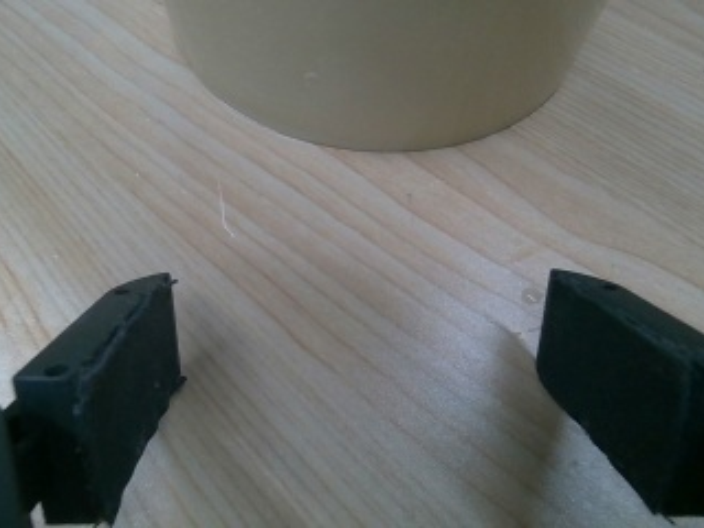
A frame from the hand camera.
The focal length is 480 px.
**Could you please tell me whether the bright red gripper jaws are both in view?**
Both jaws are in view, but they are black rather than bright red.

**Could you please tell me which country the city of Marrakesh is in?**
Marrakesh is in Morocco.

**Can you tell how far the cream container located at <381, 67> is from the camera?**
About 11.1 centimeters

**Tell me the distance from the camera to the spot at pixel <603, 240>.**
About 12.3 centimeters

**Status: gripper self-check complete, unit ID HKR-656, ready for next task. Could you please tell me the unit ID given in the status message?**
The unit ID is HKR-656.

**Which is further off, the spot at pixel <324, 350> or the spot at pixel <650, 493>?**
The spot at pixel <324, 350>

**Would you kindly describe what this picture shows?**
A beige, rounded object that looks like the lower part of a container stands on a pale wooden surface, with two black gripper jaws in the foreground.

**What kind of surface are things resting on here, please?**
A light wooden surface with visible grain

**What is the distance between the camera and the spot at pixel <557, 445>?**
About 9.7 centimeters

